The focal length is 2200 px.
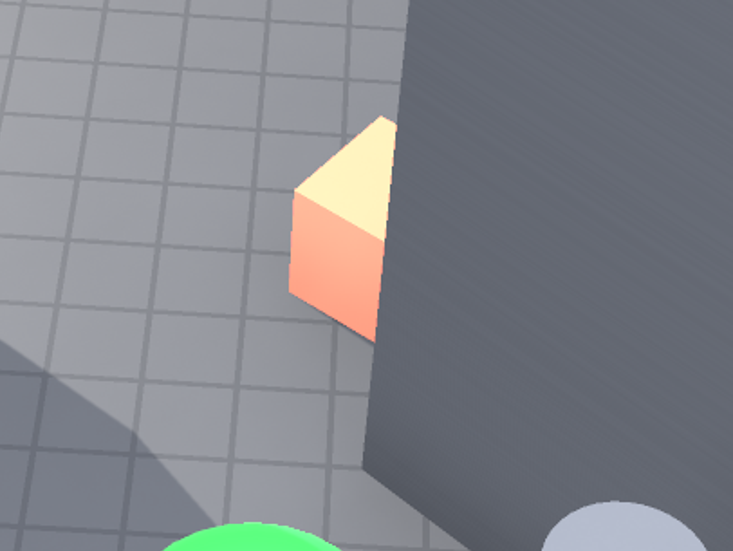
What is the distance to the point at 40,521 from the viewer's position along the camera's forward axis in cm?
53.0

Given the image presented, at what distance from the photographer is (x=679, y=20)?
1.289 ft

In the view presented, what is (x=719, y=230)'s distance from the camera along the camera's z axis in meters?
0.413

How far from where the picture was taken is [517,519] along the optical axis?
511 millimetres

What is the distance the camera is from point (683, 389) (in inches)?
17.51

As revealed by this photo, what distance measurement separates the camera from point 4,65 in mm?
645
